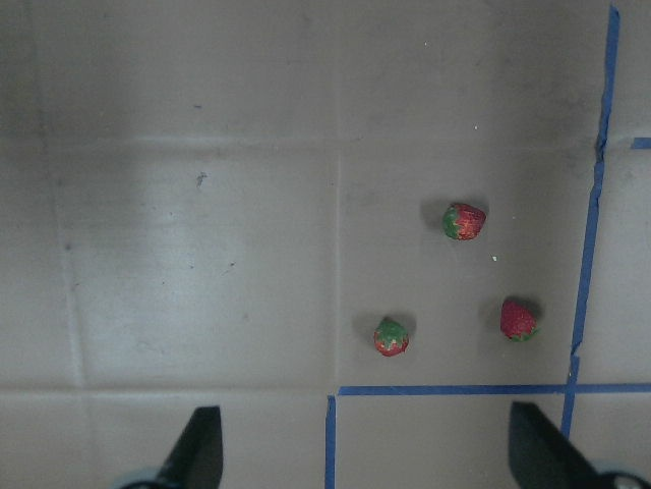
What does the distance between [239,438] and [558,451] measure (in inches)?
16.35

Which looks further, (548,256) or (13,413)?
(13,413)

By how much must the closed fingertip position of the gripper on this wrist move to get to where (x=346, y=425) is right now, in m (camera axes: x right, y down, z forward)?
(0.007, 0.123, 0.314)

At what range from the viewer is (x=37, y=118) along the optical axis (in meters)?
0.406

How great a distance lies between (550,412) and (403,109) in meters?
0.332

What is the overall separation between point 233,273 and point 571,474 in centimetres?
35.9

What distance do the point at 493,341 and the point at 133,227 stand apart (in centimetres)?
35.3

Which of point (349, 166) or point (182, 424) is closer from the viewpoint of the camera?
point (349, 166)

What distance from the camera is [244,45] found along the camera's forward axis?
39.4cm

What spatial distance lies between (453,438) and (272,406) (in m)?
0.186

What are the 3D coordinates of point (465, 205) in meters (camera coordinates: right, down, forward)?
(0.120, -0.034, 0.412)

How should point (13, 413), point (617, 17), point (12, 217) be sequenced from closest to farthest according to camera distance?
point (617, 17)
point (12, 217)
point (13, 413)

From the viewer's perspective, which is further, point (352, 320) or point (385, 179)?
point (352, 320)

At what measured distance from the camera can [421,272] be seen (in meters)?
0.440

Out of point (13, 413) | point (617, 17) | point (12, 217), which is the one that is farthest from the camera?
point (13, 413)

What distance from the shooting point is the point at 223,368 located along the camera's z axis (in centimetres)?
45.9

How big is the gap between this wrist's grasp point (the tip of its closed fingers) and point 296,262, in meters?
0.282

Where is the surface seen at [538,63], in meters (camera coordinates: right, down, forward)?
(0.178, -0.153, 0.399)

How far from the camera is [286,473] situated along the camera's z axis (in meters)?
0.486

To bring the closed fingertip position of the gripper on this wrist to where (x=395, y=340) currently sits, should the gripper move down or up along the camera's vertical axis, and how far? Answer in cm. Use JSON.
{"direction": "down", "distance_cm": 2.9}

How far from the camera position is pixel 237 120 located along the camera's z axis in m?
0.408

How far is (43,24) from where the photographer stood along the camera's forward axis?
0.390m

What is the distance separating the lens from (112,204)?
422 mm

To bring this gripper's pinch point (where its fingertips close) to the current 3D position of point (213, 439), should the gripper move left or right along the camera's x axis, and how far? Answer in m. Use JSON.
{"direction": "left", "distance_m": 0.044}

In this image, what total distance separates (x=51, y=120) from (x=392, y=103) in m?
0.294

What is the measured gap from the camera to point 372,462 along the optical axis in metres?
0.484

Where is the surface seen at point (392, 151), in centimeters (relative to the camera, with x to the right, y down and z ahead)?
(5.6, -8.2, 41.5)
